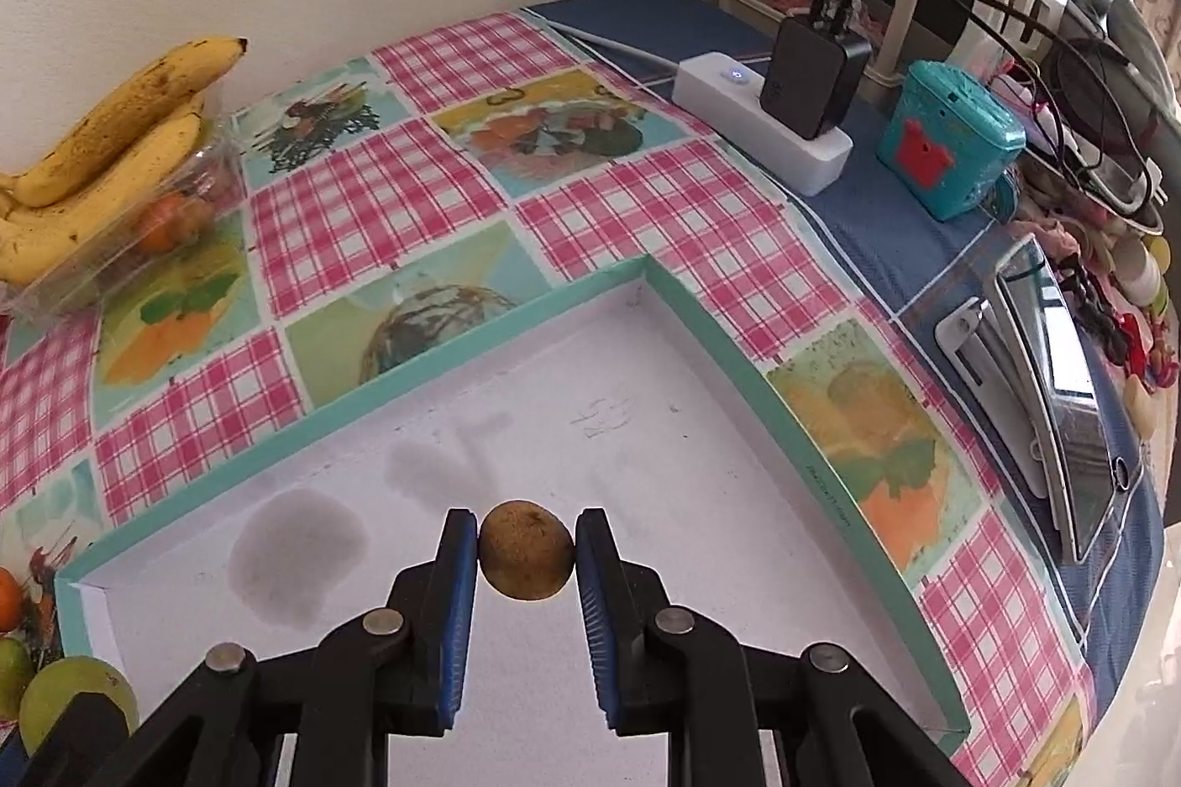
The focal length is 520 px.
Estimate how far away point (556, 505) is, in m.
0.172
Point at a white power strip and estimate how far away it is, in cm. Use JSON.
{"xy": [716, 86], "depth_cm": 24.3}
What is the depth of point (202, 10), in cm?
23.4
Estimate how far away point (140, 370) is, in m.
0.204
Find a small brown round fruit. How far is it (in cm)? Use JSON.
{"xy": [524, 541], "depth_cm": 11.6}
